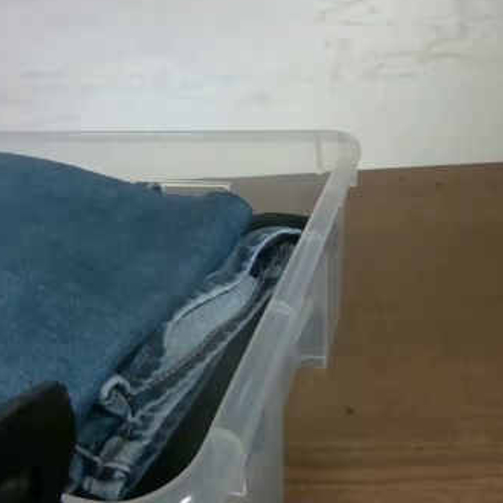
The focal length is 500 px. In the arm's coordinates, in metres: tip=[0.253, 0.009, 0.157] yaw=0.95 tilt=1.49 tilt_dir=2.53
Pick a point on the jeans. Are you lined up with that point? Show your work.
Jeans: pixel (152, 389)
Going straight down, the gripper lands: below the picture
Offset right in the picture ≈ -0.071 m
Offset up in the picture ≈ 0.081 m
Picture right, in the arm's axes = (cos(yaw), sin(yaw)) = (cos(0.95), sin(0.95)) = (0.582, 0.813)
Picture up, in the arm's axes = (-sin(yaw), cos(yaw)) = (-0.813, 0.582)
Move = offset right * picture right + offset up * picture up = -0.071 * (0.582, 0.813) + 0.081 * (-0.813, 0.582) = (-0.107, -0.011) m
Target = tip + move = (0.253, 0.009) + (-0.107, -0.011) = (0.146, -0.002) m
Distance to move = sqrt((-0.107)^2 + (-0.011)^2) = 0.108 m
Lined up (within 0.02 m)? 0.108 >= 0.02, so no
